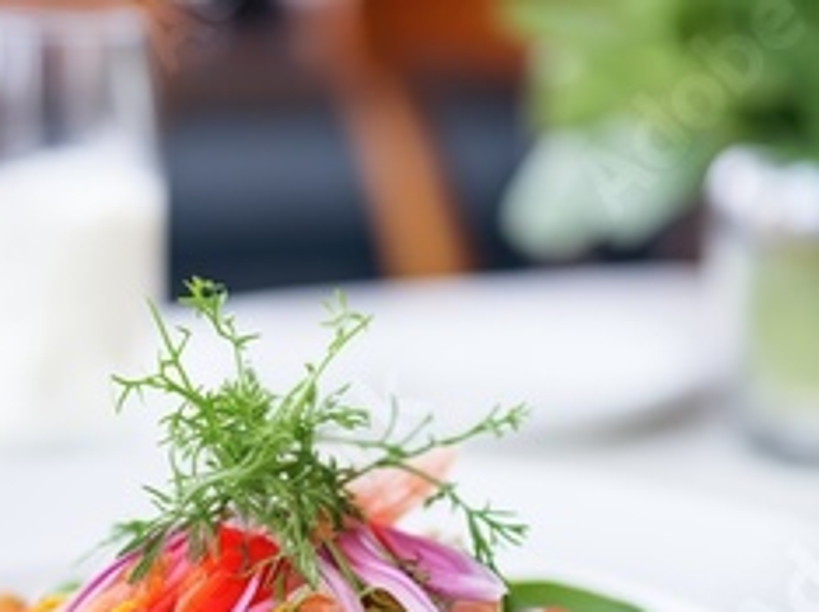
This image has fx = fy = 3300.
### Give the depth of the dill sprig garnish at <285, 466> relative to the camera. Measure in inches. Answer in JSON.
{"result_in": 24}

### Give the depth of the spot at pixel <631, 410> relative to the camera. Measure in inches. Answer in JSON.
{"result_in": 35}

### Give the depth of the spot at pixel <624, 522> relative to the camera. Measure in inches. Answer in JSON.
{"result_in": 30}

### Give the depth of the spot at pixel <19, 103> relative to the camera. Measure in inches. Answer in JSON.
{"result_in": 35}

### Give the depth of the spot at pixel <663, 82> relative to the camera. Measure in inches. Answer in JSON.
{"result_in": 35}

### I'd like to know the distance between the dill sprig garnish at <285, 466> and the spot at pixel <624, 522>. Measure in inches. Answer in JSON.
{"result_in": 7}

